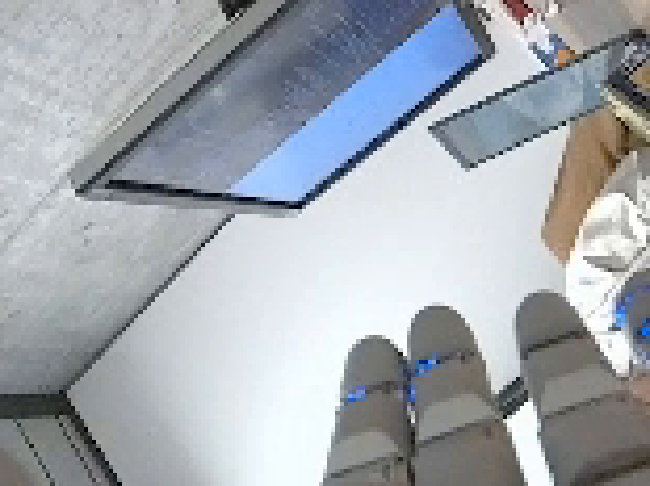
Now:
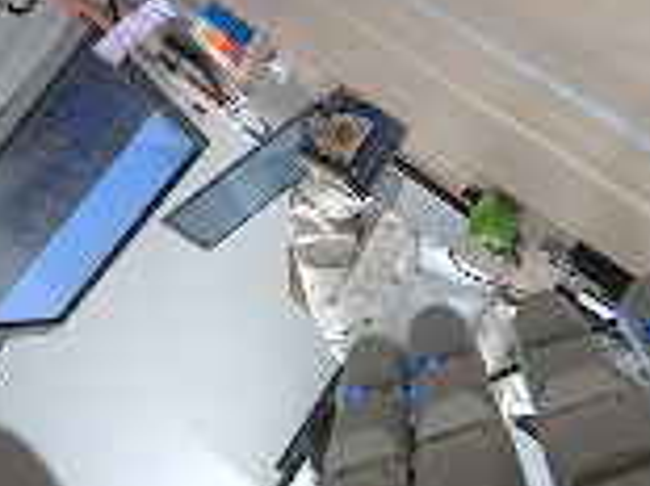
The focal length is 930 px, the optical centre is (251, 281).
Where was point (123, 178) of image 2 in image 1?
[395, 73]
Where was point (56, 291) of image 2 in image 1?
[301, 176]
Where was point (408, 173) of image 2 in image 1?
out of view
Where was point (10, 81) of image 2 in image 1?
out of view
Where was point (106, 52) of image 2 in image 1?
out of view
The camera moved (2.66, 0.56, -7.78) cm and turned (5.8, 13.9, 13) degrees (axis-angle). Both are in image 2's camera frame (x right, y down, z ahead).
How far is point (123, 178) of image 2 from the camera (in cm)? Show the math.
Same point in image 1: (395, 73)
Lens distortion: small, but non-square pixels can throw off triangulation
Depth by eye ≈ 122.4 cm
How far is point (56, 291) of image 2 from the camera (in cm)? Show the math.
Same point in image 1: (301, 176)
Lens distortion: small, but non-square pixels can throw off triangulation
Depth by eye ≈ 131.6 cm
